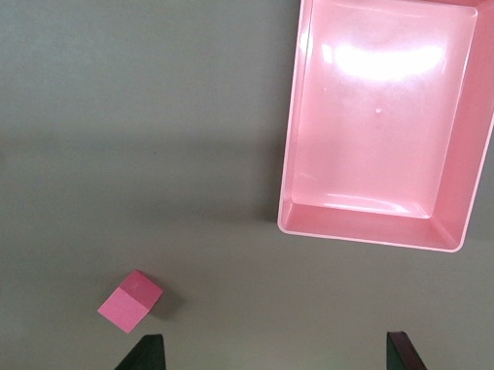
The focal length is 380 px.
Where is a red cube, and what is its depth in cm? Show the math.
Position in the image: (130, 299)
Edges: (116, 288), (146, 314)
Size in the image = sqrt((146 - 116)**2 + (314 - 288)**2) = 40 px
Actual size ~ 6.0 cm
Depth = focal length * actual size / size in the image = 380 * 6.0 / 40 = 57.0 cm
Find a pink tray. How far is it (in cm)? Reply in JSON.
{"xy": [294, 112], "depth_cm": 46.7}
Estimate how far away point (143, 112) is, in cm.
54.4
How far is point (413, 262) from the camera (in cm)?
60.0
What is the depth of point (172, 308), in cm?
64.1
